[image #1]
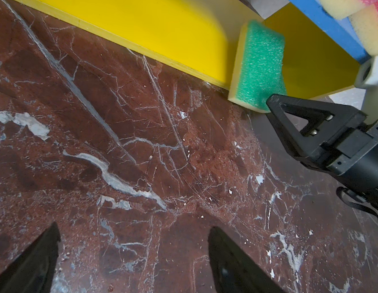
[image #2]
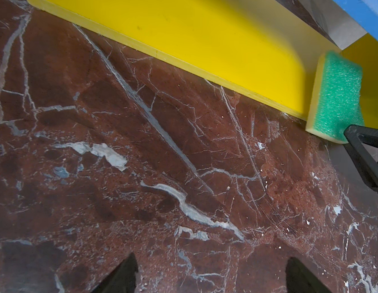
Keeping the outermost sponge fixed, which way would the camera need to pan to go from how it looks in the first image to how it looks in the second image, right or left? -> Left
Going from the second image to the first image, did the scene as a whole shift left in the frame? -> Yes
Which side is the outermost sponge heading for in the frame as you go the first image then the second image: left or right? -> Right
